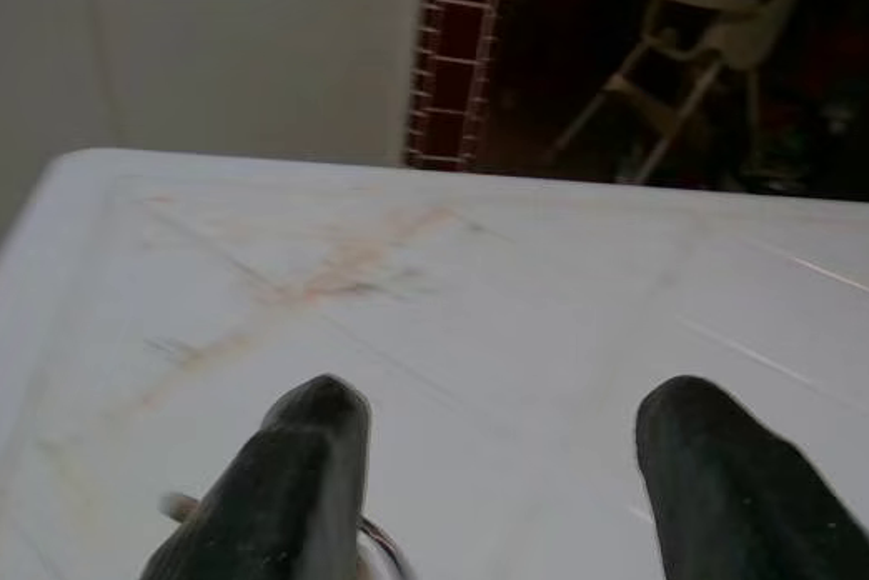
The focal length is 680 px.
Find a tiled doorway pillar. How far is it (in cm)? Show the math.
Position in the image: (456, 30)
Edge pixels: (413, 72), (489, 83)
Size in the image = √((489 − 413)² + (83 − 72)²) = 77 px
Physical size ≈ 7.8 cm
Depth = focal length × physical size ÷ size in the image = 680 × 7.8 ÷ 77 = 68.9 cm
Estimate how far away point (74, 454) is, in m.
0.175
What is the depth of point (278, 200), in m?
0.310
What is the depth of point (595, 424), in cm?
22.1
